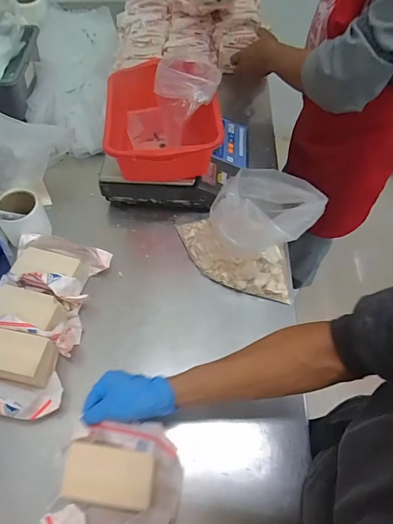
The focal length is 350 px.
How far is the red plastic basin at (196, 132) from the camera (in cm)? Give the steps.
Edges: (155, 58), (155, 183)
Actual size ≈ 25.1 cm
Apparent size = 183 − 58 = 125 px
Distance from the camera = focal length × actual size / apparent size = 350 × 25.1 / 125 = 70.3 cm
